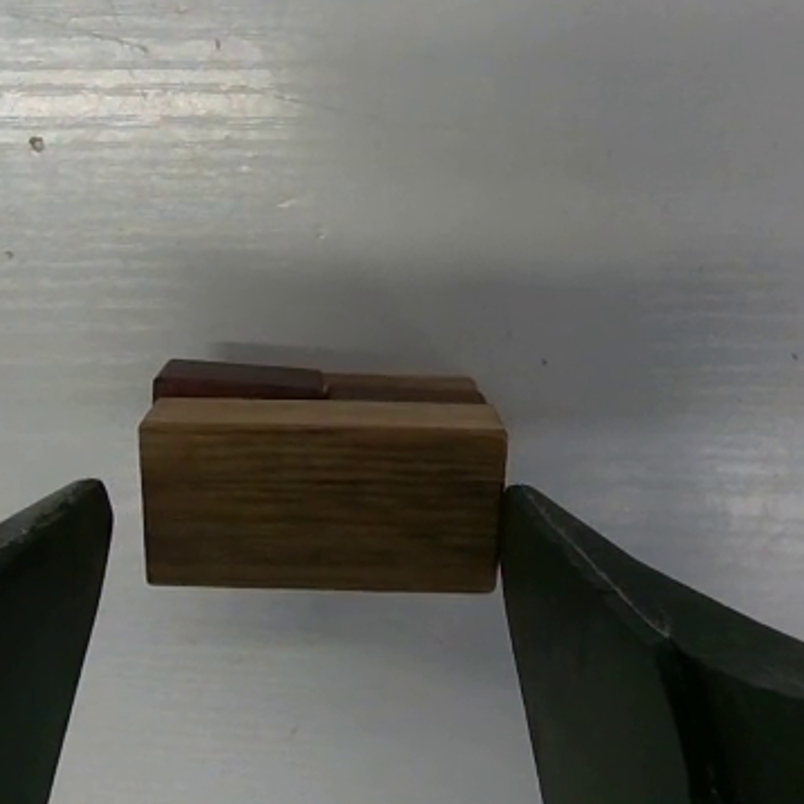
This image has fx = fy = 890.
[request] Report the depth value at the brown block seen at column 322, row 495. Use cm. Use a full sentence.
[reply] Relative to the camera, the brown block seen at column 322, row 495 sits at a depth of 14.4 centimeters.
